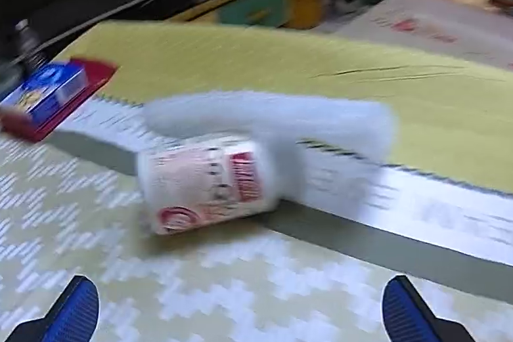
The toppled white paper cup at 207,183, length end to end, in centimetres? 6.8 centimetres
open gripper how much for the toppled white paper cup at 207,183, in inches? 1.8 inches
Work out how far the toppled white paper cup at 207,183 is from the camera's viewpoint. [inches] 7.8 inches
